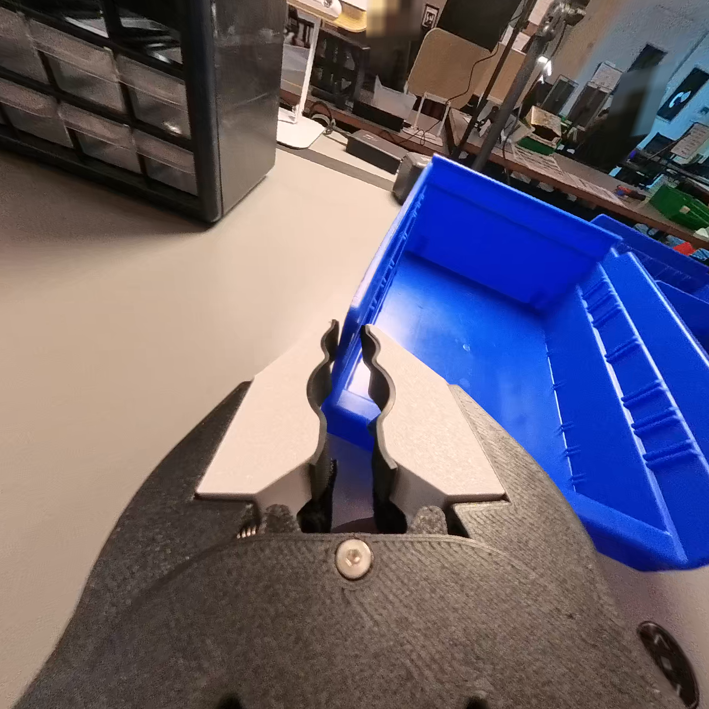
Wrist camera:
### what depth is the point at [51, 165] at
Give it in centimeters. Just the number.
27.8

### The point at [521, 149] closer than the point at [325, 360]? Answer yes or no.
no

### Quick one: depth of the point at [430, 304] (centimeters)? Just the number.
31.2

